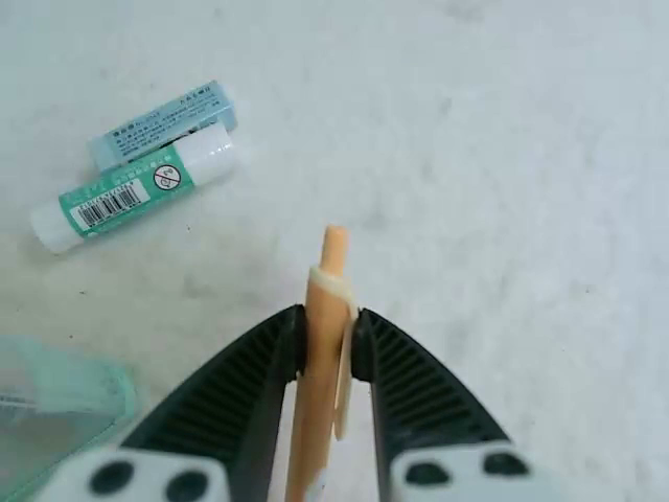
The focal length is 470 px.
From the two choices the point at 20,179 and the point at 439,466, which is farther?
the point at 20,179

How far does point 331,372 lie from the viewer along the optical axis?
0.445ft

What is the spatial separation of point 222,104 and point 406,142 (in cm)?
8.6

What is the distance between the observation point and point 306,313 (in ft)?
0.443

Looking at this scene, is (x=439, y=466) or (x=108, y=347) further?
(x=108, y=347)

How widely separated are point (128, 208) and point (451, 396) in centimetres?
15.1

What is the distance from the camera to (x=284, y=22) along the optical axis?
0.247 m

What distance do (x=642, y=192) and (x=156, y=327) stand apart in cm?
22.5

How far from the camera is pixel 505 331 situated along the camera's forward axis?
0.649ft

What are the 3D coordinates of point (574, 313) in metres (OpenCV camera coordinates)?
(0.097, 0.026, 0.201)

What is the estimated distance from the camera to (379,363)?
108mm

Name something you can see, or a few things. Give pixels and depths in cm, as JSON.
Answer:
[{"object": "orange pen", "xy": [319, 357], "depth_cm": 13.4}]

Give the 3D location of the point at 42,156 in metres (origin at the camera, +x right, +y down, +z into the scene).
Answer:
(-0.142, -0.045, 0.221)

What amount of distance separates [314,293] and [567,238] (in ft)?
0.443

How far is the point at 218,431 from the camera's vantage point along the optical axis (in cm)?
8.7

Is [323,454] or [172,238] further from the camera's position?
[172,238]

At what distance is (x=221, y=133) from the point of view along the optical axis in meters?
0.196

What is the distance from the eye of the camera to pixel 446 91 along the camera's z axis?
235 millimetres
